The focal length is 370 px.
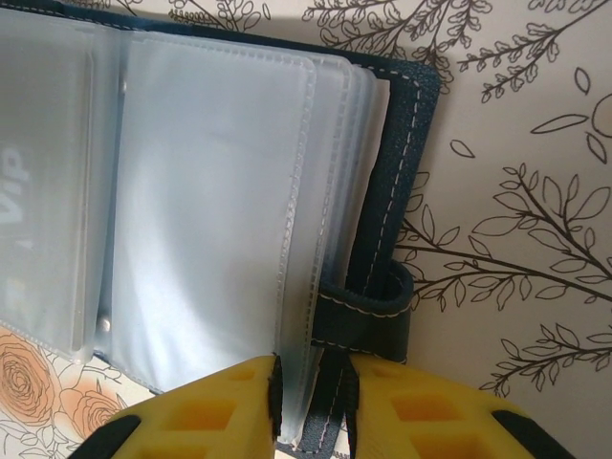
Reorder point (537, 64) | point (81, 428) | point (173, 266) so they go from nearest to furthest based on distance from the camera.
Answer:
point (537, 64)
point (173, 266)
point (81, 428)

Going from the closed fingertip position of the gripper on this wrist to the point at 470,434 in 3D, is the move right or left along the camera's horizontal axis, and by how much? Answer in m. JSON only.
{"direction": "right", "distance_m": 0.024}

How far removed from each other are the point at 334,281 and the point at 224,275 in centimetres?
2.7

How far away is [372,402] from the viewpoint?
0.07m

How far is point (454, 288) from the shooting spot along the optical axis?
0.08 m

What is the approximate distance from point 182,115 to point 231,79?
0.01 meters

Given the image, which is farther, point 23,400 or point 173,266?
point 23,400

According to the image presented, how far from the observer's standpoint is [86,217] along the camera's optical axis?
10.2 cm

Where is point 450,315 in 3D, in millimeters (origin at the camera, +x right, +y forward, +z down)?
(33, 85, 20)

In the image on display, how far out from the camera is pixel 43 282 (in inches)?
4.40

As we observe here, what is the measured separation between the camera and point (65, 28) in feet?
0.30

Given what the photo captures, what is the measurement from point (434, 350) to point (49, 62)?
121 millimetres

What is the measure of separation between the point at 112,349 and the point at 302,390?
61 millimetres

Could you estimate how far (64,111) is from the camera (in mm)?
97

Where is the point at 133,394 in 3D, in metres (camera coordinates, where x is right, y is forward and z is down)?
(-0.059, 0.124, 0.055)

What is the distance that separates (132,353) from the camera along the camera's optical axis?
0.11 metres

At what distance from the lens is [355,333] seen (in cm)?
7.9

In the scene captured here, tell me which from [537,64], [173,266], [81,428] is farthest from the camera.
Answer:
[81,428]

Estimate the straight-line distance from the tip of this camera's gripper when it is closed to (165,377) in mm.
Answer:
43

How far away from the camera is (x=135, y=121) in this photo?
91 millimetres

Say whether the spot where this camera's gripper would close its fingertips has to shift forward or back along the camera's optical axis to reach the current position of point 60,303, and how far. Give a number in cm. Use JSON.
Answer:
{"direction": "forward", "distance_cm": 1.7}

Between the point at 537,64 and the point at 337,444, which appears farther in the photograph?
the point at 337,444

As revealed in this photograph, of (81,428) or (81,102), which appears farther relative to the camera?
(81,428)

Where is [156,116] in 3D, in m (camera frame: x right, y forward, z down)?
(-0.036, 0.088, -0.027)

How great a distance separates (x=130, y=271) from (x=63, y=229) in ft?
0.08

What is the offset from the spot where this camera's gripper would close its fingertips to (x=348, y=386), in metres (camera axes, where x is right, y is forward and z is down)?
(0.008, -0.007, 0.001)
